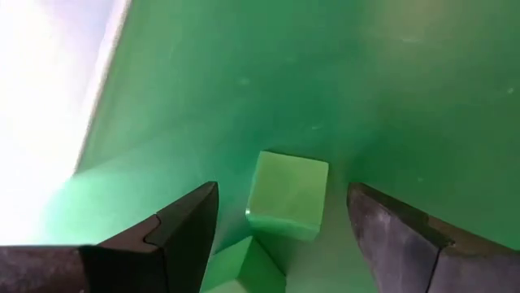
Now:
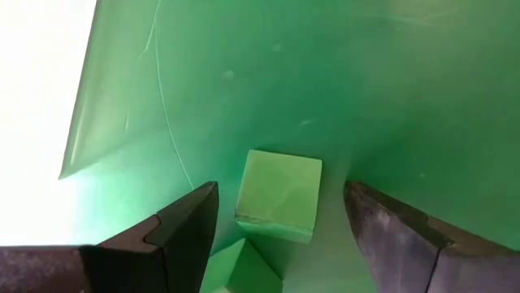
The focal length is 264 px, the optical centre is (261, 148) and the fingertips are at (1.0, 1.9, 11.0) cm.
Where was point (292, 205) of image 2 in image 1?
[301, 204]
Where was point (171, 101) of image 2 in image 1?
[186, 104]
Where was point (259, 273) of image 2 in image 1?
[266, 268]
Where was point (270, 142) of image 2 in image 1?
[279, 144]
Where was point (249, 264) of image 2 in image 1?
[255, 261]
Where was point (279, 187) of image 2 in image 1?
[287, 187]
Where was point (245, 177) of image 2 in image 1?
[256, 176]
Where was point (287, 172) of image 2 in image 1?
[295, 173]
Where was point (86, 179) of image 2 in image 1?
[100, 176]
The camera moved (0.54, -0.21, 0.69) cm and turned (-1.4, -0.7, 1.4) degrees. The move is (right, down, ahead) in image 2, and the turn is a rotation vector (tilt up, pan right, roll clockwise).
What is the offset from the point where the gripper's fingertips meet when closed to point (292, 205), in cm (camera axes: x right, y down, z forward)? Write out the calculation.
In image 1: (301, 204)
Lens distortion: small
With the camera's turn undone = (301, 204) rotated by (1.4, 0.7, -1.4) degrees = (305, 196)
Shift in x = 305 - 292 = 13 px
Pixels from centre = 305 - 261 = 44 px
Depth = (focal length * move right - pixels from centre * move ahead) / shift = (264 * 0.54 - 44 * 0.69) / 13 = (142.56 - 30.36) / 13 = 112.2 / 13 = 8.6 cm
Right of the camera = (x - centre x) * depth / focal length = (292 - 261) * 8.6 / 264 = 1.0 cm
Down from the camera = (y - centre y) * depth / focal length = (205 - 148) * 8.6 / 264 = 1.9 cm
From the fingertips = (right, down, depth) - fingertips = (1.0, 1.9, 8.6) - (1.0, 1.9, 11.0) = (0.0, 0.0, -2.4) cm
Would closing now pinch that exact spot? yes
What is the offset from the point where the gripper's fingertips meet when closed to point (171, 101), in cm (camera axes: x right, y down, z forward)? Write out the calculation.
In image 1: (186, 104)
Lens distortion: small
With the camera's turn undone = (186, 104) rotated by (1.4, 0.7, -1.4) degrees = (188, 99)
Shift in x = 188 - 171 = 17 px
Pixels from centre = 188 - 261 = -73 px
Depth = (focal length * move right - pixels from centre * move ahead) / shift = (264 * 0.54 - (-73) * 0.69) / 17 = (142.56 - (-50.37)) / 17 = 192.93 / 17 = 11.3 cm
Right of the camera = (x - centre x) * depth / focal length = (171 - 261) * 11.3 / 264 = -3.9 cm
Down from the camera = (y - centre y) * depth / focal length = (101 - 148) * 11.3 / 264 = -2.0 cm
From the fingertips = (right, down, depth) - fingertips = (-3.9, -2.0, 11.3) - (1.0, 1.9, 11.0) = (-4.9, -3.9, 0.3) cm
Would closing now pinch that exact spot? no
